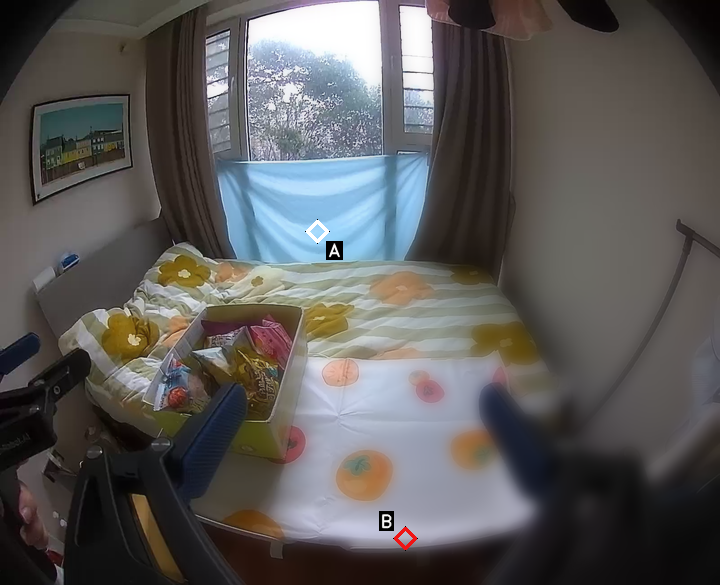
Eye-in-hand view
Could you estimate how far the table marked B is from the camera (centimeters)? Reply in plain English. The table marked B lies at roughly 28.0 centimetres from the camera.
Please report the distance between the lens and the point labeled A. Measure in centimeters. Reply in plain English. In camera coordinates, the point labeled A has a depth of 166.0 centimetres.
